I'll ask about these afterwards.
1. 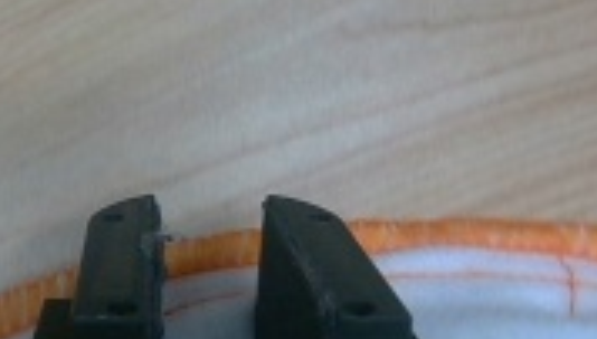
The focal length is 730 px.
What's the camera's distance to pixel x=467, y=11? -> approx. 14.5 centimetres
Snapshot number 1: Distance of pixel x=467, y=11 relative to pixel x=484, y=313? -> approx. 5.6 centimetres
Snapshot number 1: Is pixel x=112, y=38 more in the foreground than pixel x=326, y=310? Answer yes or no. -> no
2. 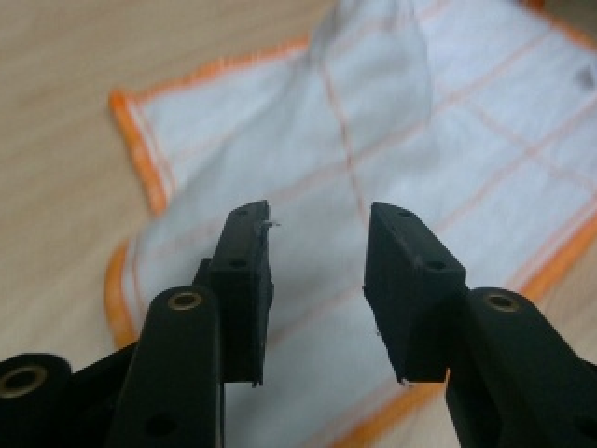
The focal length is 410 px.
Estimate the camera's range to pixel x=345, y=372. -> approx. 13.8 centimetres
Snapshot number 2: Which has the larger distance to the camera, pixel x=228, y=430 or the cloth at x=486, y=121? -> the cloth at x=486, y=121
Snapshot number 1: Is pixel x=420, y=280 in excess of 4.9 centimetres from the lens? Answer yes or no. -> yes
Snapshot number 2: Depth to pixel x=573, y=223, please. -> approx. 17.4 centimetres
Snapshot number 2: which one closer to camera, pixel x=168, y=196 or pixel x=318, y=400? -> pixel x=318, y=400
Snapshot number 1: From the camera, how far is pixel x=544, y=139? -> approx. 13.7 centimetres
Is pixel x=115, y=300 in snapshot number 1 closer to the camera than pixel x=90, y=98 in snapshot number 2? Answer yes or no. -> yes
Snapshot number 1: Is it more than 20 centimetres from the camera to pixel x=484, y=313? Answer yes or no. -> no
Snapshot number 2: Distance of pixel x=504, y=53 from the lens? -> approx. 22.8 centimetres
